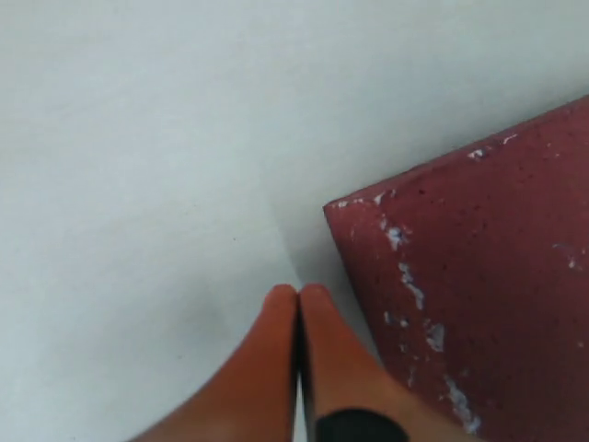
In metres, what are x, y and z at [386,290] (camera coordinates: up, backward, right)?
(-0.028, -0.144, 0.029)

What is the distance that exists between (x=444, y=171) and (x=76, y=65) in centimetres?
13.1

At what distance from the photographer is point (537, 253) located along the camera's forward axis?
137 mm

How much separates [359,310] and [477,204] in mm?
70

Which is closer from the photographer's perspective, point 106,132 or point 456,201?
point 456,201

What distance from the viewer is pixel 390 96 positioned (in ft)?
0.635

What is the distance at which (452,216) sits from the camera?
5.12 inches

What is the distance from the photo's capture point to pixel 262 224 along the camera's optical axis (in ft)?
0.569

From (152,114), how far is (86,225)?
0.046 m

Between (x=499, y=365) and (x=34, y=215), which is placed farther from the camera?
(x=34, y=215)

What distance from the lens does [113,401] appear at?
0.153 m

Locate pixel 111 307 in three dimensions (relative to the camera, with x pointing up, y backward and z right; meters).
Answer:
(-0.036, -0.156, -0.062)

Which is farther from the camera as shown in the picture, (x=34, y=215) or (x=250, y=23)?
(x=250, y=23)

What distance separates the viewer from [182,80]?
17.3cm

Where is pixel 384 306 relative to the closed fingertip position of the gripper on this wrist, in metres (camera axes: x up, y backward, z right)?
(-0.003, -0.032, 0.029)

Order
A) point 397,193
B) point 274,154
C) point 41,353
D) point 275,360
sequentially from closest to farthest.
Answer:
point 275,360 → point 397,193 → point 41,353 → point 274,154

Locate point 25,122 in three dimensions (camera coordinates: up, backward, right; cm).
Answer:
(2.7, -15.7, -9.2)

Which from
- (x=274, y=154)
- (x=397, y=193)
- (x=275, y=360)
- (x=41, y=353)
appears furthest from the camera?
(x=274, y=154)

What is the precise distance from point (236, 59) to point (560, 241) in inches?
5.14

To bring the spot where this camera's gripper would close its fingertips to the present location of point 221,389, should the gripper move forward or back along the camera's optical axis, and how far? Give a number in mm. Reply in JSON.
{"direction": "back", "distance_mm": 48}

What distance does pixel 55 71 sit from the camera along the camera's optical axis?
0.161m

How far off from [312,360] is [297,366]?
0.021m

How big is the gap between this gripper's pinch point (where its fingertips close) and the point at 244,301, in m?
0.052

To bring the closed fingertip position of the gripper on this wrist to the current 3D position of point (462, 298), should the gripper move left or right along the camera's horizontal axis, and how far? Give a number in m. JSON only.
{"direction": "right", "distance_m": 0.046}

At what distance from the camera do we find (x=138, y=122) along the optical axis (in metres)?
0.167

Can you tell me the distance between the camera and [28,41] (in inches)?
6.27

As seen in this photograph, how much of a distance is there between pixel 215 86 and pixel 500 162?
10.5 cm
